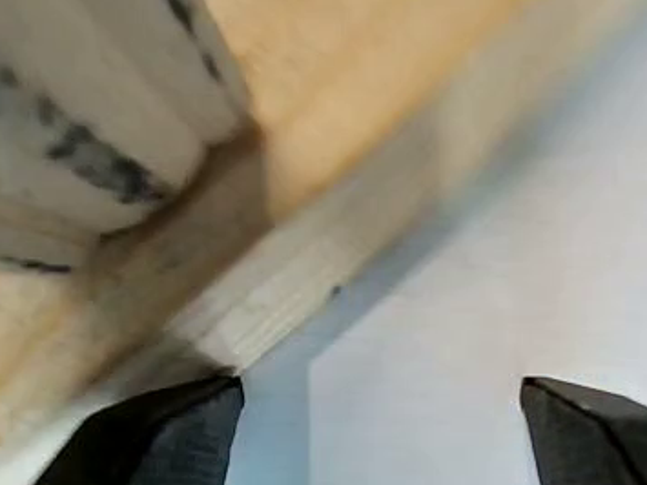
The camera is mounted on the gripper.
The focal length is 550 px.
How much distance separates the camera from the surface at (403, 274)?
Depth: 109 millimeters.
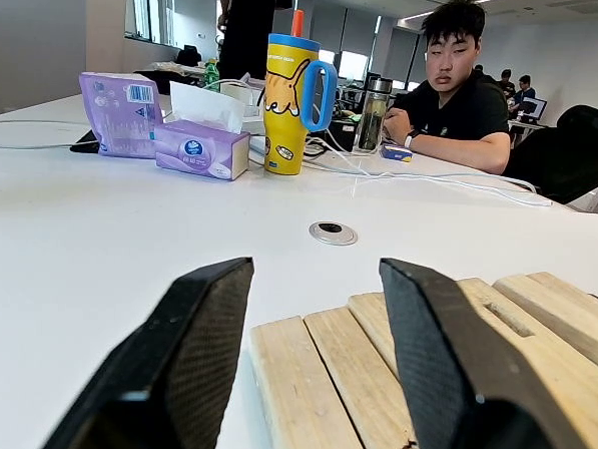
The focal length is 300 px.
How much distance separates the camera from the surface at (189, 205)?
Depth: 381 millimeters.
